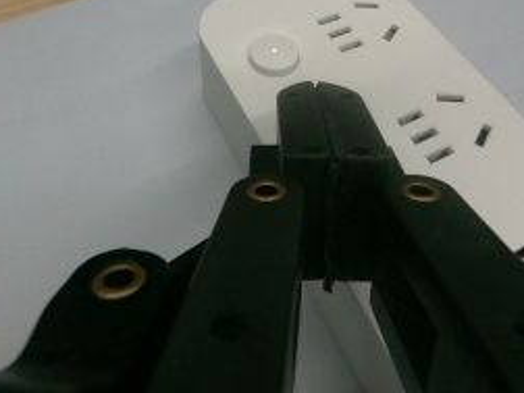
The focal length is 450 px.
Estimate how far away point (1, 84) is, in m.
0.166
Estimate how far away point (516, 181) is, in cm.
11.4
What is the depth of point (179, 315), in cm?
5.3
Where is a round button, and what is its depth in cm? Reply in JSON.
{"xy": [275, 59], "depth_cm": 13.2}
